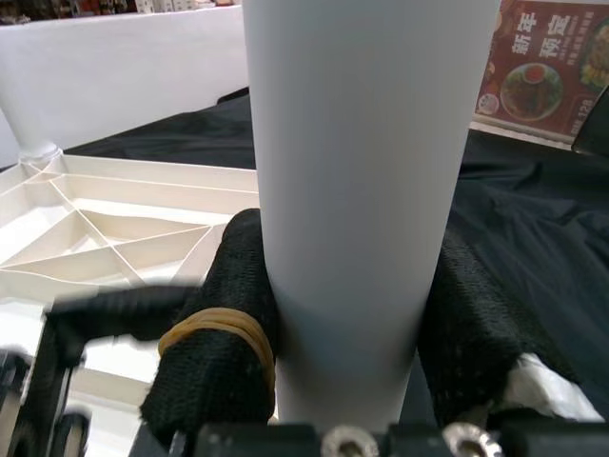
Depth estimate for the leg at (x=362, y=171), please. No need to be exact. 0.05m.
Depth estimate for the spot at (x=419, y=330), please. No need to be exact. 0.07m.
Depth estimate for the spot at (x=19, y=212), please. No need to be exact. 0.43m.
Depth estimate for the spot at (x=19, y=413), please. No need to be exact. 0.12m.
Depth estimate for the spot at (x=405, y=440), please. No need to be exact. 0.05m.
